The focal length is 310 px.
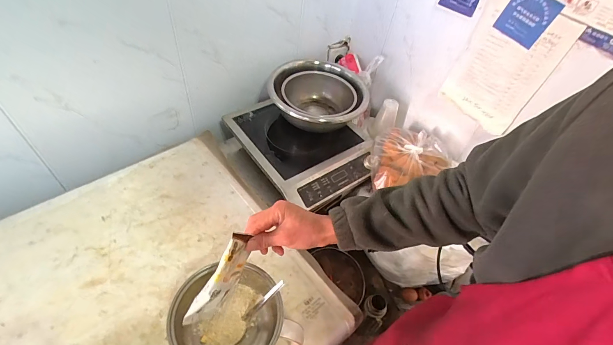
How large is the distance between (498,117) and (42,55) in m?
1.07

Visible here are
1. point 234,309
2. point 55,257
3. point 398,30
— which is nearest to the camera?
point 234,309

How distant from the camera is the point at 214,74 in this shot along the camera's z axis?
0.94m

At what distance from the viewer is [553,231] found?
9.86 inches

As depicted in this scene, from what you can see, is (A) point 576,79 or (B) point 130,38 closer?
(A) point 576,79

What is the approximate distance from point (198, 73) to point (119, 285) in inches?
22.92

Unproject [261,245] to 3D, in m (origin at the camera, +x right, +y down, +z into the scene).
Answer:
(-0.070, 0.114, 0.490)

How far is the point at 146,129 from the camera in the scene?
3.054ft

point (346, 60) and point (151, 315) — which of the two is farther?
point (346, 60)

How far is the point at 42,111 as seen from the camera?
2.405ft

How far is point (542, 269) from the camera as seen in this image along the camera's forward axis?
0.856 feet

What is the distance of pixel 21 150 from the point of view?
0.76 m

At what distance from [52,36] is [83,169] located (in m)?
0.38

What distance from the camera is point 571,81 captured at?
26.60 inches

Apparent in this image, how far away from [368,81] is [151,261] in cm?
80.2

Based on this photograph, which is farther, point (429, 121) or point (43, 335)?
point (429, 121)

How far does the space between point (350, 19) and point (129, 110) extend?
75.6 cm

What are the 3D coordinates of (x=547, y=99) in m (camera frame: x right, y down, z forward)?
(0.550, -0.168, 0.718)

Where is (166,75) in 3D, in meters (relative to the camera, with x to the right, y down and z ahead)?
(-0.379, -0.262, 0.848)

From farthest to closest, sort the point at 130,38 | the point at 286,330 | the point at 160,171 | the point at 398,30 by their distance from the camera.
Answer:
the point at 398,30 → the point at 160,171 → the point at 130,38 → the point at 286,330

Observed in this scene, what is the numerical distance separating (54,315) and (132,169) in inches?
14.00

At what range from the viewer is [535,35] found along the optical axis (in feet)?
2.31

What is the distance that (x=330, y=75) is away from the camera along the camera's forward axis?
3.340 ft
